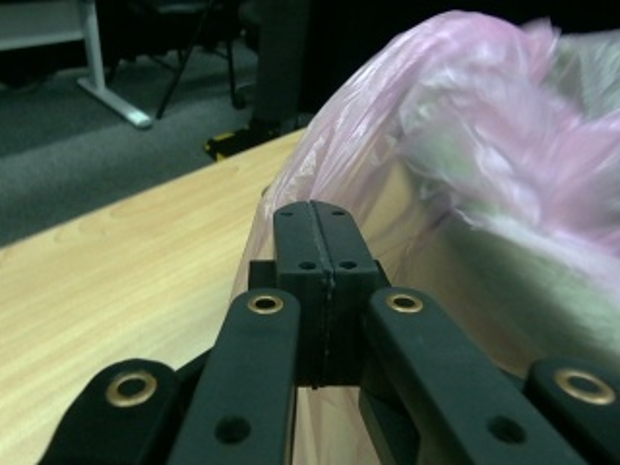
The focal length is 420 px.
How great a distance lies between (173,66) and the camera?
85.65 inches

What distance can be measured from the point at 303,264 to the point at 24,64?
2.18 m

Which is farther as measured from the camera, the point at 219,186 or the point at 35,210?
the point at 35,210

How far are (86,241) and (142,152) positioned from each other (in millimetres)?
1379

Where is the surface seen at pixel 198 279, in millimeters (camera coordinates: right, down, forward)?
(-83, 35, 305)

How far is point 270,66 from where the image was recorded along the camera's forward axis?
150.5 centimetres

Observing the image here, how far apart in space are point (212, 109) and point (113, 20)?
0.60m

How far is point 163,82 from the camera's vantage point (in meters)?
2.05

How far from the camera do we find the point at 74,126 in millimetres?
1610

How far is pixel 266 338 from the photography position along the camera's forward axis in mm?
67

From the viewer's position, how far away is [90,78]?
1.83 metres

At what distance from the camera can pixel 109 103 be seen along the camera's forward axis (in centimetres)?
174.0

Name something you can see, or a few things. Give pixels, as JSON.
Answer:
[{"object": "pink bag", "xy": [485, 165]}]

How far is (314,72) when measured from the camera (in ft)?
5.04

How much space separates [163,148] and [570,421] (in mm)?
1717

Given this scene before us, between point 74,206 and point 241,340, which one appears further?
point 74,206

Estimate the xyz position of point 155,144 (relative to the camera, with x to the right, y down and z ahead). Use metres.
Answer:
(-0.616, -0.352, 1.632)

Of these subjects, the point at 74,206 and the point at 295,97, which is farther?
the point at 295,97
